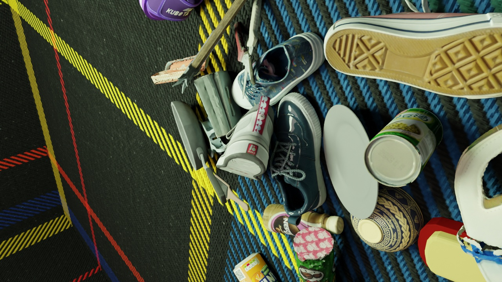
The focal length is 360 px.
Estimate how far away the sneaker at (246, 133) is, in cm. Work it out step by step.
Edge pixels: (266, 96), (238, 175)
Physical size across the line of sight ≈ 16.4 cm
Size in the image = √((266 - 238)² + (175 - 96)²) = 84 px
Distance = focal length × physical size / size in the image = 360 × 16.4 / 84 = 70.3 cm
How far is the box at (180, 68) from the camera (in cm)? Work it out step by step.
Edge pixels: (152, 79), (208, 57)
Physical size across the line of sight ≈ 14.4 cm
Size in the image = √((208 - 152)² + (79 - 57)²) = 60 px
Distance = focal length × physical size / size in the image = 360 × 14.4 / 60 = 86.4 cm
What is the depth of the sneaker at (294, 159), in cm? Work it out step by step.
Edge pixels: (288, 94), (297, 225)
Physical size across the line of sight ≈ 23.7 cm
Size in the image = √((297 - 288)² + (225 - 94)²) = 131 px
Distance = focal length × physical size / size in the image = 360 × 23.7 / 131 = 65.1 cm
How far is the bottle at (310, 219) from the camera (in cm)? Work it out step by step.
Edge pixels: (262, 215), (342, 231)
Physical size across the line of sight ≈ 16.1 cm
Size in the image = √((342 - 262)² + (231 - 215)²) = 82 px
Distance = focal length × physical size / size in the image = 360 × 16.1 / 82 = 70.7 cm
